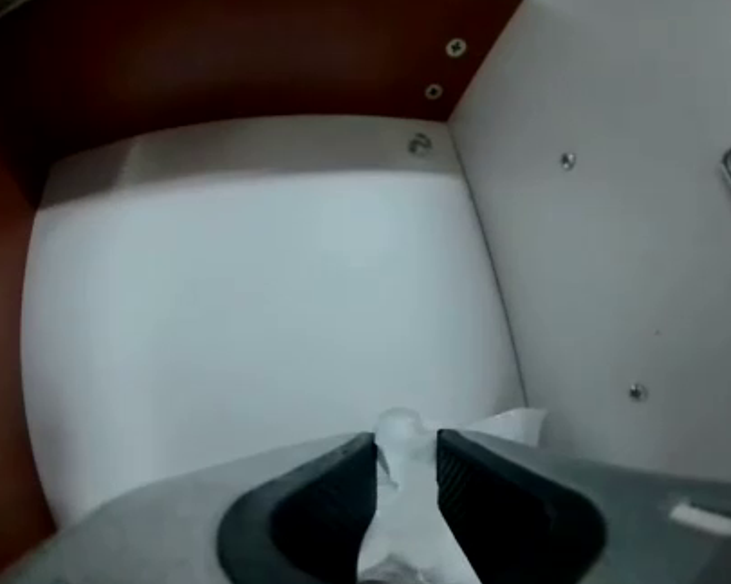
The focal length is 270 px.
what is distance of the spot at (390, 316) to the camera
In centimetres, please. The depth is 13 centimetres.
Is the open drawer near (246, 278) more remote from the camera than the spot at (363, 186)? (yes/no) No
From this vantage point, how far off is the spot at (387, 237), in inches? The depth is 5 inches.
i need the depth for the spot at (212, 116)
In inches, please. Roughly 5 inches.
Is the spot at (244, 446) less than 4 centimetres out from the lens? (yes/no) No
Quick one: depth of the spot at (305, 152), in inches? Roughly 6 inches from the viewpoint.
